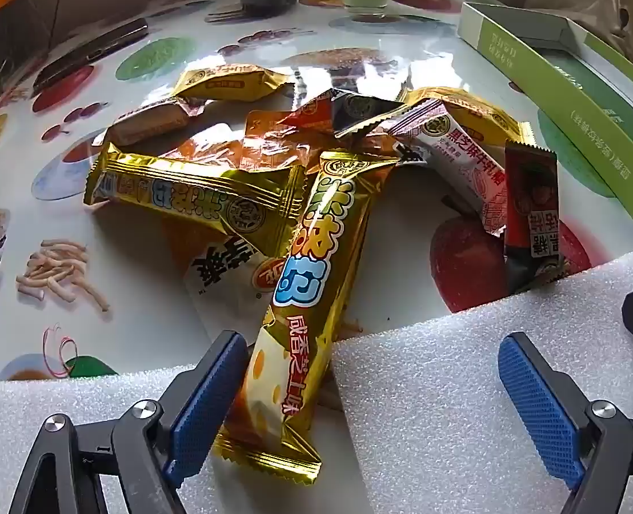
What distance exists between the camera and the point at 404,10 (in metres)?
0.314

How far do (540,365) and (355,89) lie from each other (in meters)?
0.196

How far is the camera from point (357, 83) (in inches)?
8.47

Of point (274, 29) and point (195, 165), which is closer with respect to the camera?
point (195, 165)

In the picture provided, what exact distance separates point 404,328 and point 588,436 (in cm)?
7.3

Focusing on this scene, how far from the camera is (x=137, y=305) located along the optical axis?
13.6 centimetres

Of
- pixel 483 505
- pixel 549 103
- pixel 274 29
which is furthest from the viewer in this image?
pixel 274 29

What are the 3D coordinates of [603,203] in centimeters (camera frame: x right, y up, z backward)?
(16.3, 3.0, -15.0)

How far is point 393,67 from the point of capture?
22.9 cm

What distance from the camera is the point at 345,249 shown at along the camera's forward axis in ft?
0.394

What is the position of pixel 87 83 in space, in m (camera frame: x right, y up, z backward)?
(-0.238, 0.165, -0.265)

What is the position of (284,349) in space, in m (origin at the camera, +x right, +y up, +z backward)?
(-0.010, -0.027, -0.100)

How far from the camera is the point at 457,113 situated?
16.1 cm

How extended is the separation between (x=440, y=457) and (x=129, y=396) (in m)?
0.112

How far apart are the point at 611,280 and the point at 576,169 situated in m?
0.083

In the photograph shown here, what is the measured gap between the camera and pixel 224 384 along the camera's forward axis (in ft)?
0.310

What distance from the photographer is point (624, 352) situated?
0.328 feet

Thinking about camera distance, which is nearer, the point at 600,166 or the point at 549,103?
the point at 600,166

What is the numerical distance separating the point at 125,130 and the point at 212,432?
18.2 centimetres

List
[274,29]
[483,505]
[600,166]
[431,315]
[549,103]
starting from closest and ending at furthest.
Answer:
[483,505], [431,315], [600,166], [549,103], [274,29]

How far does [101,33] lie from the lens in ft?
1.216

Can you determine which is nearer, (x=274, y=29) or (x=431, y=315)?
(x=431, y=315)

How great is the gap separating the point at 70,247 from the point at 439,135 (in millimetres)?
196
